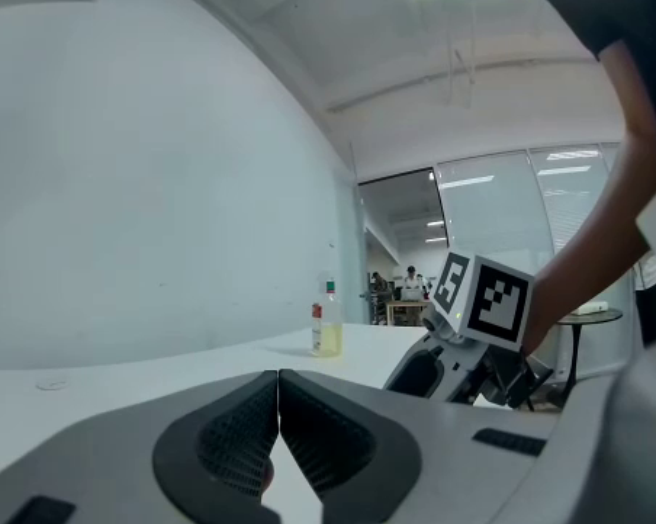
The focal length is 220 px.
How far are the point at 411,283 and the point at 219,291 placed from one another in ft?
12.382

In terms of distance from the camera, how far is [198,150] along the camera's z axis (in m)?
0.620

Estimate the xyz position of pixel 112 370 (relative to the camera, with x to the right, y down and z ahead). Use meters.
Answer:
(-0.398, 0.213, 0.263)

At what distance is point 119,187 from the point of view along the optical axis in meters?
0.383

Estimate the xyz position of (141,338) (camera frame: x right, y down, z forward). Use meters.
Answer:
(-0.470, 0.202, 0.416)

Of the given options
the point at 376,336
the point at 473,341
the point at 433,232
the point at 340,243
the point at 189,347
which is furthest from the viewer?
the point at 433,232

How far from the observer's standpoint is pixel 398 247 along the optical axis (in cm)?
387.9

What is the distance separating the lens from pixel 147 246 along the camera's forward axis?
45.8 centimetres

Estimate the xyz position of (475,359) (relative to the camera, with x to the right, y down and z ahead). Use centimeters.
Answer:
(11.9, 7.4, 15.5)

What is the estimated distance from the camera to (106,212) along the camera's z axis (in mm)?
354

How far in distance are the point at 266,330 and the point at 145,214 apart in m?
0.661

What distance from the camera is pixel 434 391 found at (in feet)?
0.550

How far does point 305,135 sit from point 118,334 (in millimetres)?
1552

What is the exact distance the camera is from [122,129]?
37.2 cm

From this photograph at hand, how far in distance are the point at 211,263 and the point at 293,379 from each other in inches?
26.84

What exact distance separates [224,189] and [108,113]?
1.491ft

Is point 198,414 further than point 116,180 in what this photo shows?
No

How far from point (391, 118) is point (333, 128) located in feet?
2.325

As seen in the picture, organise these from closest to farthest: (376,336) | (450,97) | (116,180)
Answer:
(116,180) < (376,336) < (450,97)

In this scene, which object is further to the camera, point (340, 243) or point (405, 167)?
point (405, 167)

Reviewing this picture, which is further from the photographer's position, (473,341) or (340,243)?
(340,243)

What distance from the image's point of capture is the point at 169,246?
52.0 cm

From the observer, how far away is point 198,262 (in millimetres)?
612
